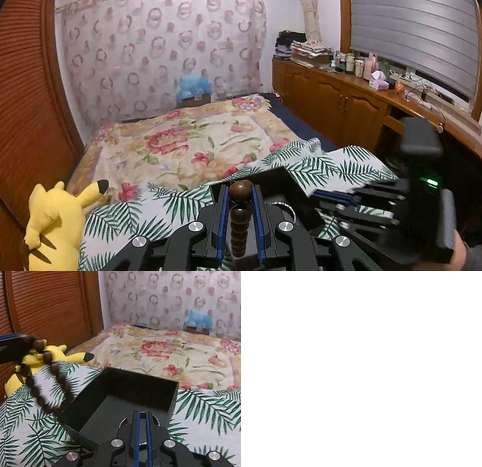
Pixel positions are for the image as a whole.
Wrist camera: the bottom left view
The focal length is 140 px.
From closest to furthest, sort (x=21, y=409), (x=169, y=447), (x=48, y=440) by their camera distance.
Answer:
(x=169, y=447), (x=48, y=440), (x=21, y=409)

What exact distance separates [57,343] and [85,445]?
1.060m

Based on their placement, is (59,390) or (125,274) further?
(125,274)

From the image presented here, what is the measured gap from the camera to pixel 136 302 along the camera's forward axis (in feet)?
6.483

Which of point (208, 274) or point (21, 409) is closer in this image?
point (21, 409)

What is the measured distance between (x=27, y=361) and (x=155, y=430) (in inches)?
28.64

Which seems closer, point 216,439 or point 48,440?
point 216,439

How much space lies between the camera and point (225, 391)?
0.497m

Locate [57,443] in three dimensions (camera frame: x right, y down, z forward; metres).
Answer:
(-0.109, 0.118, 0.197)

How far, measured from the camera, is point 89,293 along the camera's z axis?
1242mm

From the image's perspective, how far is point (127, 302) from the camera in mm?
2037

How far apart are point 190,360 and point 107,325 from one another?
1864mm

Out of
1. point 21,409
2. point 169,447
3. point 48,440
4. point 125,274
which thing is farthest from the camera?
point 125,274

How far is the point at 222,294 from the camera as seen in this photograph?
1.310 metres

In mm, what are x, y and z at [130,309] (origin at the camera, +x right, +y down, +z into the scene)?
(122, -914, 2092)

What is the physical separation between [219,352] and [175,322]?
1.097 m

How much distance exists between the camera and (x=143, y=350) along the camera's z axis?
3.461 ft

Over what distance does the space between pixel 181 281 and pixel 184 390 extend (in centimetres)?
187.1

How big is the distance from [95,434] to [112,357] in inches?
32.20

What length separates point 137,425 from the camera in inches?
3.69

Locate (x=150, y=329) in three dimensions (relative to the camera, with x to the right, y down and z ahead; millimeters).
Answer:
(301, -412, 1408)

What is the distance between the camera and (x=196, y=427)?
0.182m

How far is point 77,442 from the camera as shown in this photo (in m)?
0.189
